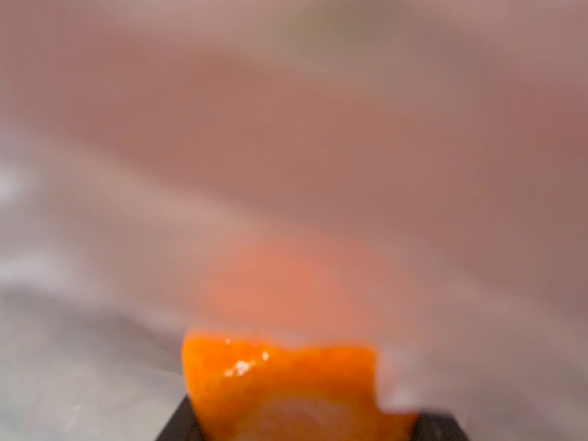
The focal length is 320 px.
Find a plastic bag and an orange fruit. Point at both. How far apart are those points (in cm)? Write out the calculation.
Plastic bag: pixel (474, 89), depth ≈ 11.1 cm
Orange fruit: pixel (290, 415), depth ≈ 6.3 cm
Offset across the image ≈ 9.4 cm
Depth offset = 11.1 - 6.3 = 4.8 cm
Distance = sqrt(offset across the image^2 + depth offset^2) = sqrt(9.4^2 + 4.8^2) = 10.6 cm
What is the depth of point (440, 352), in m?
0.124
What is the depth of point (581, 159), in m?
0.113
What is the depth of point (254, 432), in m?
0.064
